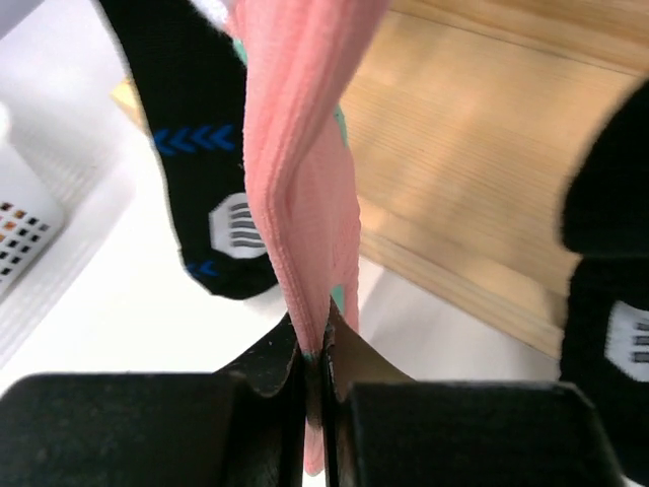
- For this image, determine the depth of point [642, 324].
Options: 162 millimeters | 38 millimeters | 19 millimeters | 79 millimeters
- 162 millimeters
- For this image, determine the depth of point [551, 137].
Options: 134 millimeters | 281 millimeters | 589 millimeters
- 281 millimeters
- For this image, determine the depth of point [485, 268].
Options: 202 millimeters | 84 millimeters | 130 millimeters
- 202 millimeters
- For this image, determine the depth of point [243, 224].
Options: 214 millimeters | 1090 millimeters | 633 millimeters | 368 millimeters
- 214 millimeters
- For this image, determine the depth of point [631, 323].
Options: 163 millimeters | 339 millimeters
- 163 millimeters
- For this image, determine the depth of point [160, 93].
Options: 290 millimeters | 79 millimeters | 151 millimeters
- 151 millimeters
